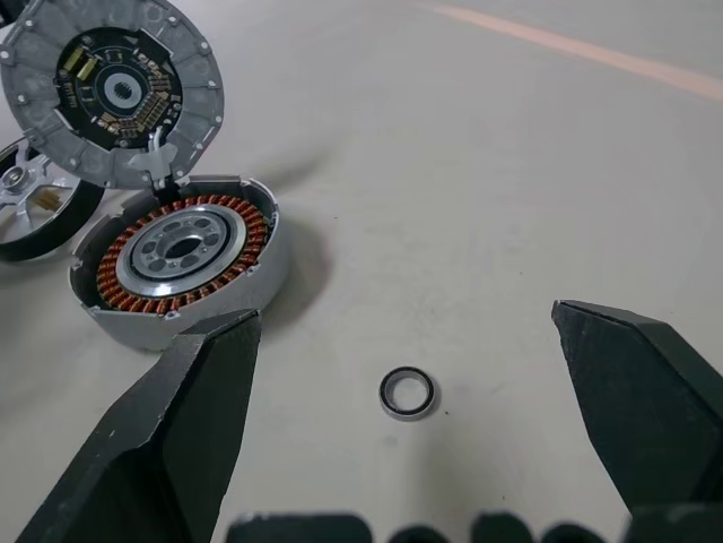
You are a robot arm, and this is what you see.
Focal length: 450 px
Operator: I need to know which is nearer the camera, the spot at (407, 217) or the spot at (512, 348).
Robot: The nearer one is the spot at (512, 348).
